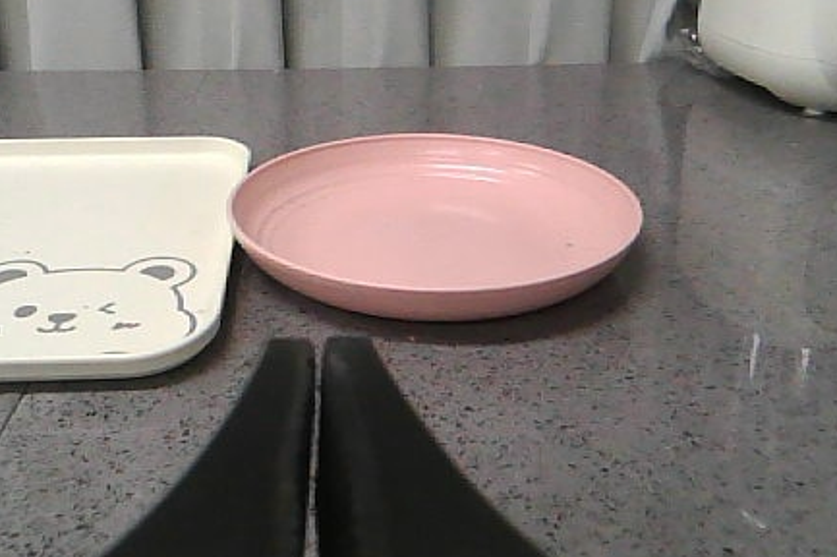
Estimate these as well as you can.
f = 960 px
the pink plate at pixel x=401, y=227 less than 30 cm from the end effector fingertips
no
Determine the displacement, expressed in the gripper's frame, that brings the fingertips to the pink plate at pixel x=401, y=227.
right 4.5 cm, then down 13.2 cm, then forward 34.2 cm
